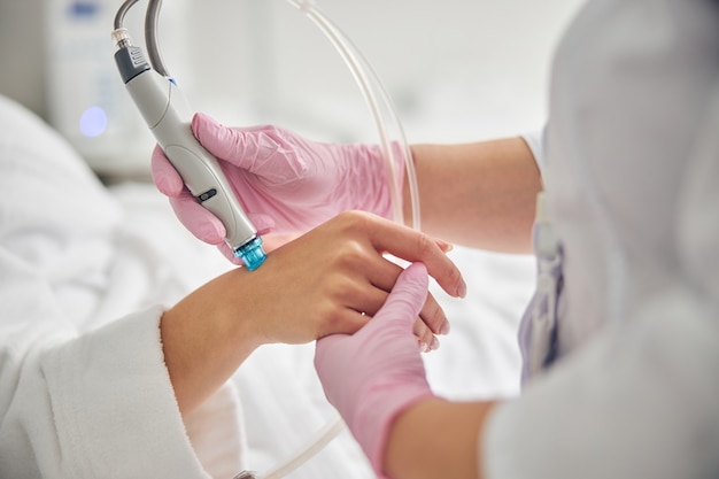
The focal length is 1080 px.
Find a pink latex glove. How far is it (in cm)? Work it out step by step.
Position in the image: (280, 180)
Edge pixels: (154, 180), (402, 180)
Span in the image = 402 - 154 = 248 px
Actual span ~ 16.0 cm
Depth = focal length * actual span / span in the image = 1080 * 16.0 / 248 = 69.7 cm
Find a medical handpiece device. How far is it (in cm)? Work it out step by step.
Position in the image: (186, 146)
Edge pixels: (115, 29), (257, 265)
Span in the image = sqrt((257 - 115)**2 + (265 - 29)**2) = 275 px
Actual span ~ 16.5 cm
Depth = focal length * actual span / span in the image = 1080 * 16.5 / 275 = 64.8 cm
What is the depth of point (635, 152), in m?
0.487
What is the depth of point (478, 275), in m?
1.011
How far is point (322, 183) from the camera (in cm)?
71.7
